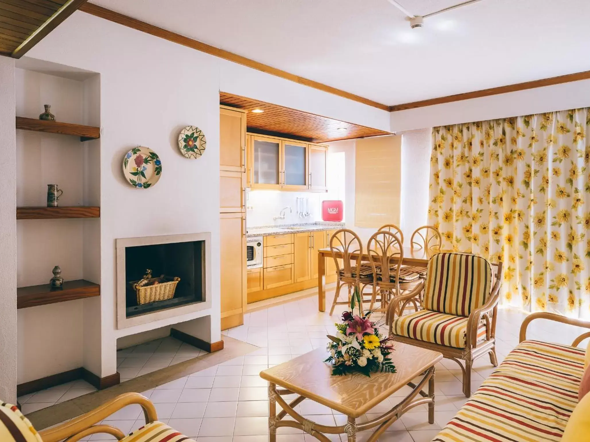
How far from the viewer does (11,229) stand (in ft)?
7.31

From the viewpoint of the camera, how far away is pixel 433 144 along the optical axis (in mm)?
5311

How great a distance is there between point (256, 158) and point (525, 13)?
3305mm

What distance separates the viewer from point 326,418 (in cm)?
234

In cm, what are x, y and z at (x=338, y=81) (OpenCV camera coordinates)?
(46, -150, 433)

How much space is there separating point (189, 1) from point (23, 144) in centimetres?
143

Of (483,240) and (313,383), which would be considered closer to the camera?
(313,383)

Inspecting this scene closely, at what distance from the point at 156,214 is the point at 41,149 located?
86 centimetres

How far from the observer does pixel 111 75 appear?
2.72 metres

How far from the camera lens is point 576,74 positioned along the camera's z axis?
13.6 feet

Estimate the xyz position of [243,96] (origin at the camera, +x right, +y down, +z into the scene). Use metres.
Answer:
(-0.46, -1.12, 3.61)

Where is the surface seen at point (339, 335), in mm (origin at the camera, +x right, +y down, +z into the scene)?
(234, 596, 2107)

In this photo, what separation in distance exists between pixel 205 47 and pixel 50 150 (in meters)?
1.43

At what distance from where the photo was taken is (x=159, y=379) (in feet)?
9.42

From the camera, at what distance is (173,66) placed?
3068 millimetres

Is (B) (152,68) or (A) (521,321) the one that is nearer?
(B) (152,68)

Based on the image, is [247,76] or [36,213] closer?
[36,213]

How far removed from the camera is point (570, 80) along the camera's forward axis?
4172 mm

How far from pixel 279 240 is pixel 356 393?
11.3ft

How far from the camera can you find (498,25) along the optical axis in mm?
2936

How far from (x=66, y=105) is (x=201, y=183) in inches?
43.0

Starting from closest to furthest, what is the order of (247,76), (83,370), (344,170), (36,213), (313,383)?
(313,383), (36,213), (83,370), (247,76), (344,170)

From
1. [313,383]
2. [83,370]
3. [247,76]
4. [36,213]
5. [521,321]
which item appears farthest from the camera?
[521,321]
